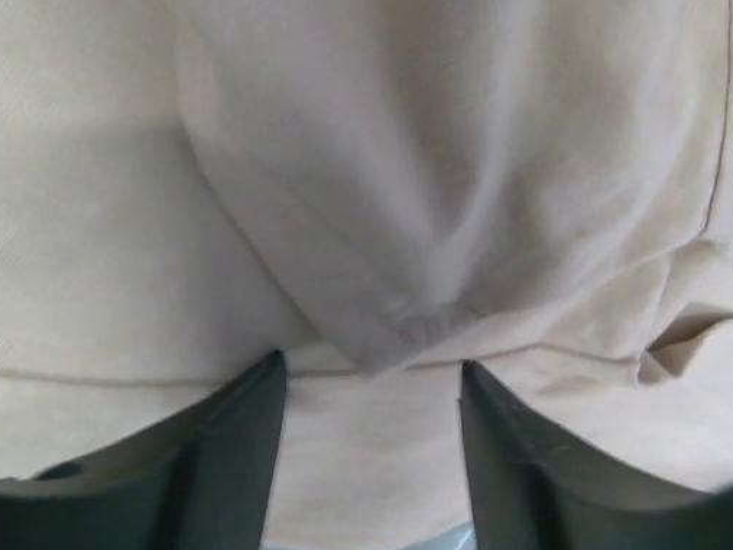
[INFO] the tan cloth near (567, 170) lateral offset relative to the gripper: Right: 4 cm
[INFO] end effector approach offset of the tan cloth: 2 cm
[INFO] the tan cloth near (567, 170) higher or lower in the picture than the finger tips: Higher
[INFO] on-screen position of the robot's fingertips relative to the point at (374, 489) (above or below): Above
